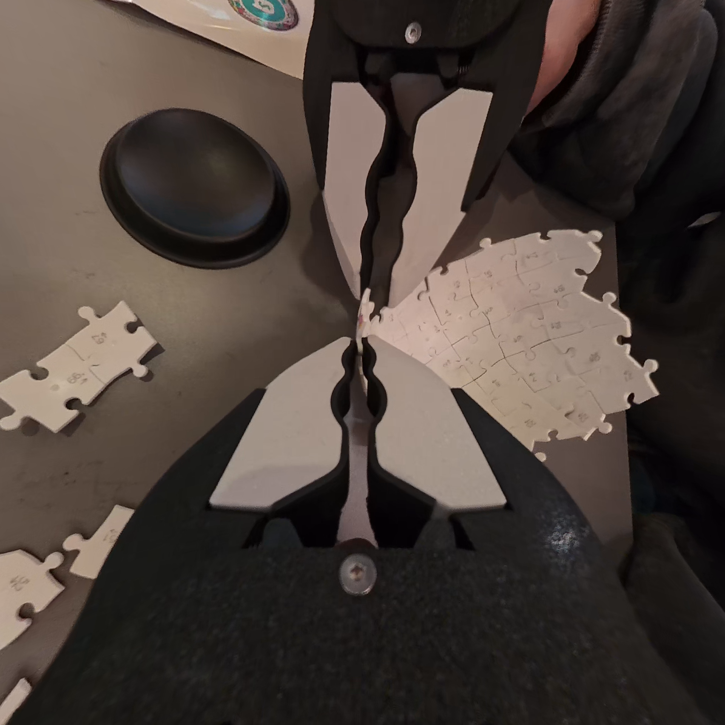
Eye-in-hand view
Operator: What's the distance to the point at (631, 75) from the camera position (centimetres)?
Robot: 20
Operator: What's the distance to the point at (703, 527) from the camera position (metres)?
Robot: 0.29
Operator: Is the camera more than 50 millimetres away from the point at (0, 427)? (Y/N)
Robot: Y.
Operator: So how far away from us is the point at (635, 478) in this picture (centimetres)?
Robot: 36
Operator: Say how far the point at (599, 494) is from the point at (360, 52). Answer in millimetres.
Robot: 324
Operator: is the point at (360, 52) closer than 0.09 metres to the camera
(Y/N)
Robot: N.
